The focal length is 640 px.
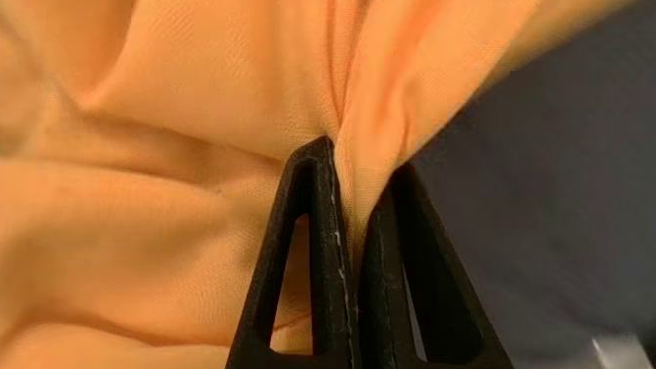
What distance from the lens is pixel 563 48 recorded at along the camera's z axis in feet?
0.502

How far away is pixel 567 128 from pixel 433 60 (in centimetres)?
4.9

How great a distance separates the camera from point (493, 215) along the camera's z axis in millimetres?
162

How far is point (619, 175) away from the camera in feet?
0.517

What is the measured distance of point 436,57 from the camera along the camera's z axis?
12.7 centimetres

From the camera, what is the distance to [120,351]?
153 millimetres

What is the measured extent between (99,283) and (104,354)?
17 millimetres

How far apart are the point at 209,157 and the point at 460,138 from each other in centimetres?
6.1

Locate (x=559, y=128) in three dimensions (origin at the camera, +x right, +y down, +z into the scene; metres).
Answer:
(0.056, -0.014, 0.158)

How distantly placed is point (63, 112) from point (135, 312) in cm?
5.1

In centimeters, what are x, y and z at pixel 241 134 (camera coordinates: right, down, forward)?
(-1.9, -1.1, 14.1)

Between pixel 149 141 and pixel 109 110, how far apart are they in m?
0.013

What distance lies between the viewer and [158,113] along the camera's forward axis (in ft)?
0.455

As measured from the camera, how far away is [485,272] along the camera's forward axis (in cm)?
16.3

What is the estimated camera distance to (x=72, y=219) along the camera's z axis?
14.6 cm

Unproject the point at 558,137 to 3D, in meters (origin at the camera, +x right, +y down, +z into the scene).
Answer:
(0.055, -0.011, 0.158)

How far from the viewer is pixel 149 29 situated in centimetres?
13.1

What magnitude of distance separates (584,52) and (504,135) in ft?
0.085
